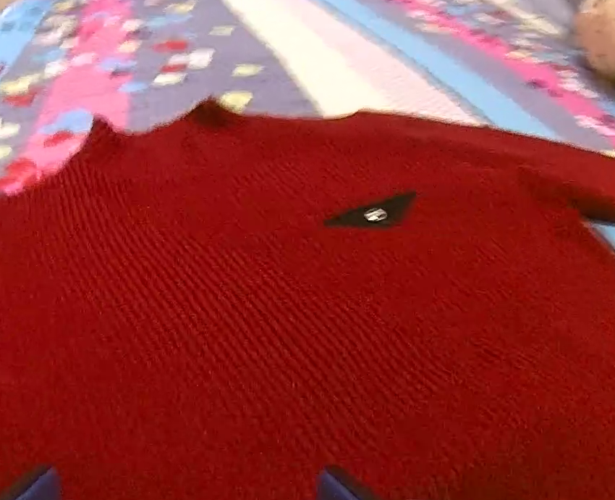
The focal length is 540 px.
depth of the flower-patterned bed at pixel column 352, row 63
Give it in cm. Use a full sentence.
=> Measured from the camera, the flower-patterned bed at pixel column 352, row 63 is 76.1cm away.
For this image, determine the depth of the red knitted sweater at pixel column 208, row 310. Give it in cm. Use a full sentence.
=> Judging by eye, the red knitted sweater at pixel column 208, row 310 is 29.7cm from the camera.
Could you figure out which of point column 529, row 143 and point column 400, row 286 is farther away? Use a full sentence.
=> Given point column 529, row 143 and point column 400, row 286, the farther one from the lens is point column 529, row 143.
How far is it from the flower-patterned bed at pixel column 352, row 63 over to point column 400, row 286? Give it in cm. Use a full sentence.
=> As the crow flies, the flower-patterned bed at pixel column 352, row 63 to point column 400, row 286 is 52.3cm.
